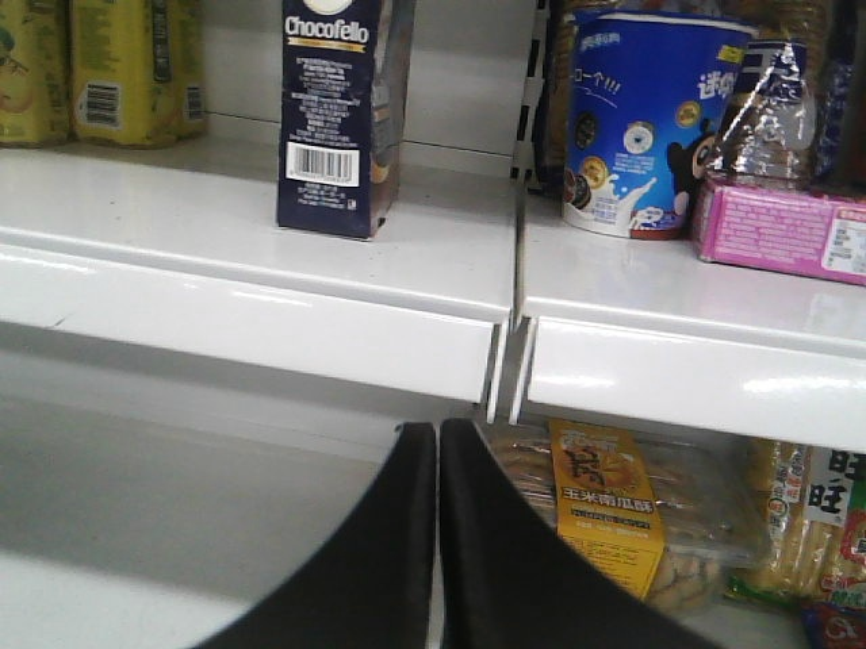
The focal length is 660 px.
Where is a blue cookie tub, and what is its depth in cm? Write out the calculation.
Pixel: (648, 122)
Endpoints: (569, 114), (717, 132)
Size in pixels = √((717 − 569)² + (132 − 114)²) = 149 px
True size ≈ 7.5 cm
Distance from the camera = focal length × true size ÷ size in pixels = 660 × 7.5 ÷ 149 = 33.2 cm
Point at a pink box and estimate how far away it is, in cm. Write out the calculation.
Pixel: (785, 223)
Endpoints: (777, 271), (789, 191)
Size in pixels = √((789 − 777)² + (271 − 191)²) = 81 px
True size ≈ 3.6 cm
Distance from the camera = focal length × true size ÷ size in pixels = 660 × 3.6 ÷ 81 = 29.3 cm
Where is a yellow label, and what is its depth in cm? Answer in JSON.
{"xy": [609, 507], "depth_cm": 48.0}
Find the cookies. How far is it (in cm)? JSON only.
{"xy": [336, 114], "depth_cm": 27.5}
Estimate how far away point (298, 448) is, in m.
0.67
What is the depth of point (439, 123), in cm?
55.4
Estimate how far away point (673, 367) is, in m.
0.21
